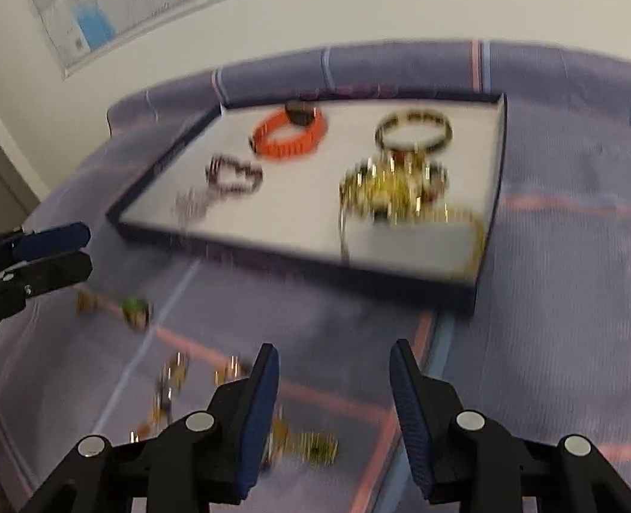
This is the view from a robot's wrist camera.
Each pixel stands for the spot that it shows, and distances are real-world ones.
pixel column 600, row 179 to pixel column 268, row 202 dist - 0.241 metres
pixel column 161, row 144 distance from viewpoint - 0.421 metres
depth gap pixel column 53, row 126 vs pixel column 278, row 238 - 0.559 metres
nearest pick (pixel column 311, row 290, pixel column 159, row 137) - Pixel column 311, row 290
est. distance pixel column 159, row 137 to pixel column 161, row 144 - 0.026 metres
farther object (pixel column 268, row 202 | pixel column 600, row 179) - Pixel column 268, row 202
